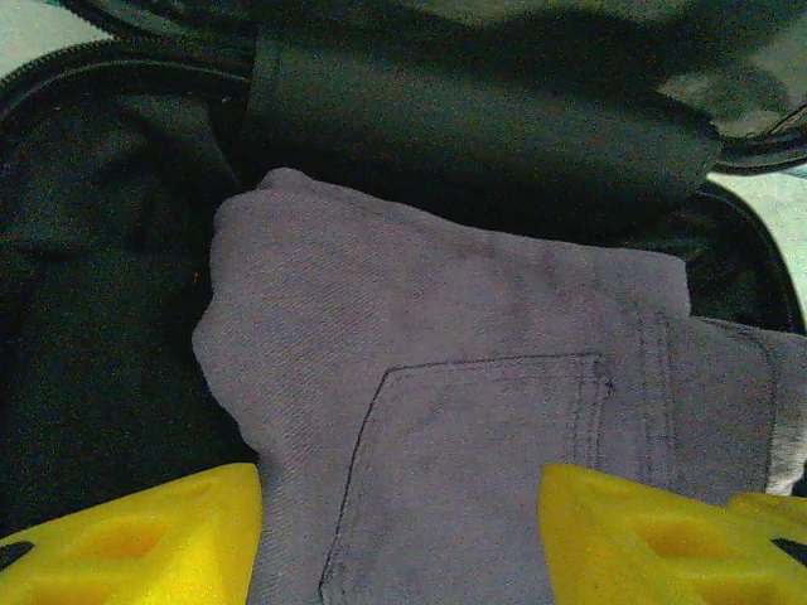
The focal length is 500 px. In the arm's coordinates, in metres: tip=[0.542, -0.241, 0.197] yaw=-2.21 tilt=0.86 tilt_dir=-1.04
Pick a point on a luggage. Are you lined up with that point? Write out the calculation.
Luggage: pixel (525, 131)
Where the gripper would land if lowered straight down: (300, 481)
Offset right in the image ≈ 0.078 m
Offset up in the image ≈ 0.134 m
Image right, in the arm's axes = (cos(yaw), sin(yaw)) = (cos(-2.21), sin(-2.21)) = (-0.597, -0.803)
Image up, in the arm's axes = (-sin(yaw), cos(yaw)) = (0.803, -0.597)
Move = offset right * image right + offset up * image up = 0.078 * (-0.597, -0.803) + 0.134 * (0.803, -0.597) = (0.061, -0.143) m
Goal = tip + move = (0.542, -0.241) + (0.061, -0.143) = (0.603, -0.384) m
Distance to move = sqrt(0.061^2 + (-0.143)^2) = 0.155 m
Lined up (within 0.02 m)? 0.155 >= 0.02, so no
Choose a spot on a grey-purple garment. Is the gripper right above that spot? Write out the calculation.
Grey-purple garment: pixel (405, 358)
Where the gripper would land if lowered straight down: (300, 481)
Offset right in the image ≈ 0.036 m
Offset up in the image ≈ 0.043 m
Image right, in the arm's axes = (cos(yaw), sin(yaw)) = (cos(-2.21), sin(-2.21)) = (-0.597, -0.803)
Image up, in the arm's axes = (-sin(yaw), cos(yaw)) = (0.803, -0.597)
Move = offset right * image right + offset up * image up = 0.036 * (-0.597, -0.803) + 0.043 * (0.803, -0.597) = (0.013, -0.055) m
Goal = tip + move = (0.542, -0.241) + (0.013, -0.055) = (0.555, -0.296) m
Distance to move = sqrt(0.013^2 + (-0.055)^2) = 0.057 m
Lined up (within 0.02 m)? 0.057 >= 0.02, so no
